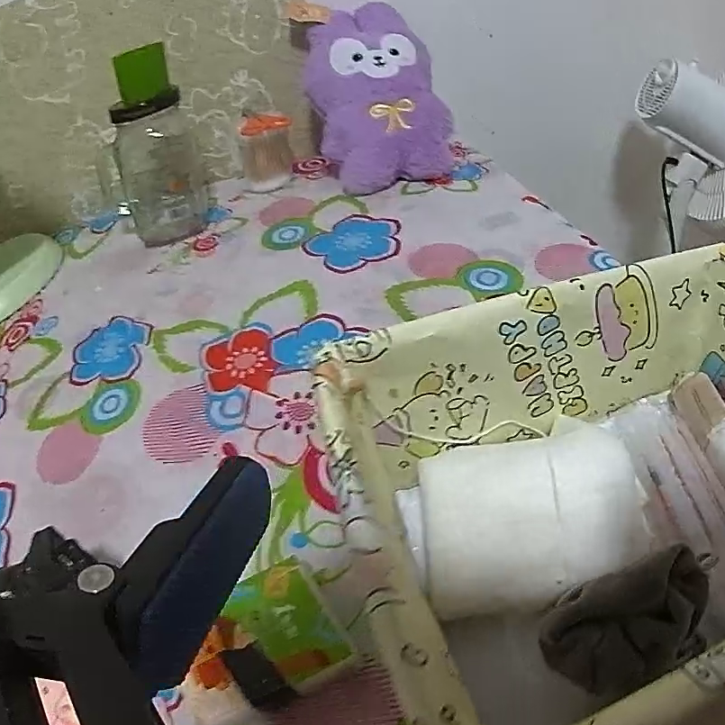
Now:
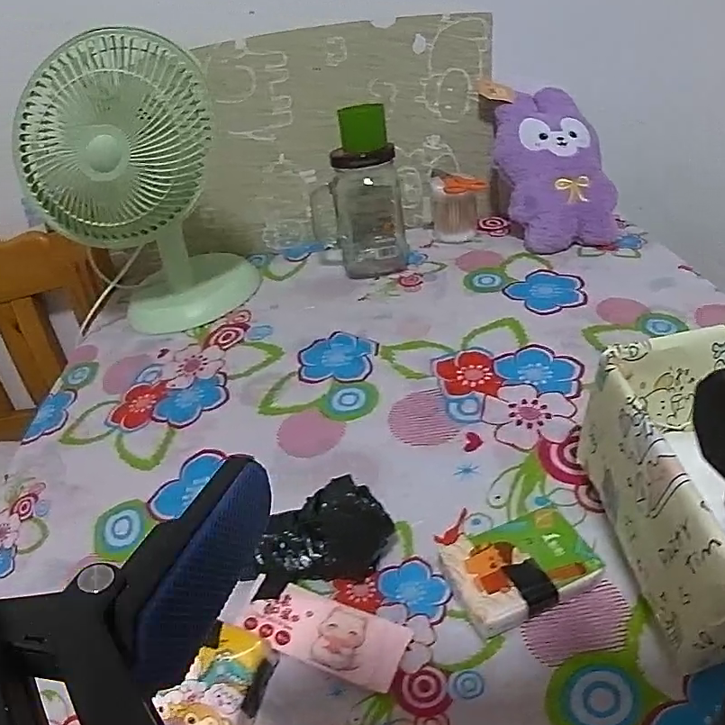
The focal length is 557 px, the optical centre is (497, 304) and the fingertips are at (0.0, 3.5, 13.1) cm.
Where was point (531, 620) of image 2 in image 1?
[275, 716]
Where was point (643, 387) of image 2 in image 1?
[394, 396]
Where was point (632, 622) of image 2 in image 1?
[404, 722]
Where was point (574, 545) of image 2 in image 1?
[312, 622]
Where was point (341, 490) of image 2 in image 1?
[44, 547]
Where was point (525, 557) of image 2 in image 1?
[249, 640]
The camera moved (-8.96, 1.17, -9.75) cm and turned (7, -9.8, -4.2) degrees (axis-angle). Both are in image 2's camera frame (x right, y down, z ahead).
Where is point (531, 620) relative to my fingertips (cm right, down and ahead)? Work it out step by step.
Match in image 1: (275, 716)
Lens distortion: too large to triangulate
Estimated depth ≈ 25.5 cm
Right of the camera ≈ 1.8 cm
Down from the camera ≈ 16.4 cm
Offset = (right, down, depth) - fingertips = (1.8, 16.4, 25.5) - (0.0, 3.5, 13.1) = (1.8, 12.9, 12.4) cm
Between the fingers? no
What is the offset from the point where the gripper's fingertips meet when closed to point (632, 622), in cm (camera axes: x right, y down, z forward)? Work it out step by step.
Match in image 1: (404, 722)
Lens distortion: too large to triangulate
Estimated depth ≈ 24.8 cm
Right of the camera ≈ 7.0 cm
Down from the camera ≈ 16.5 cm
Offset = (right, down, depth) - fingertips = (7.0, 16.5, 24.8) - (0.0, 3.5, 13.1) = (7.0, 13.0, 11.7) cm
Between the fingers? no
